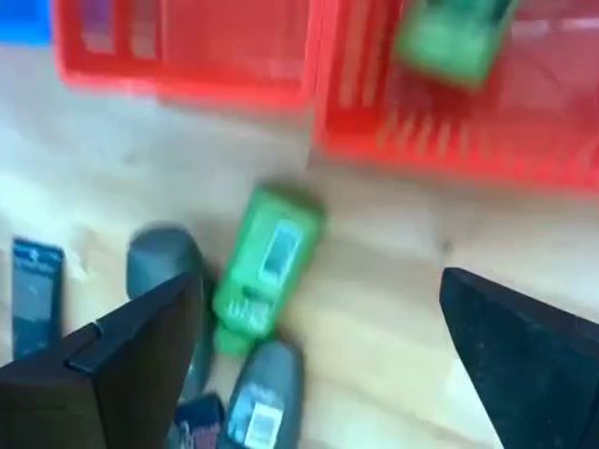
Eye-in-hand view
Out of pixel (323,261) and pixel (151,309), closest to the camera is pixel (151,309).
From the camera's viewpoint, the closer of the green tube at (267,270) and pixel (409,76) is pixel (409,76).
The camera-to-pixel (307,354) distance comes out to 0.233 metres.
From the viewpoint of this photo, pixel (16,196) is 0.276 metres away.
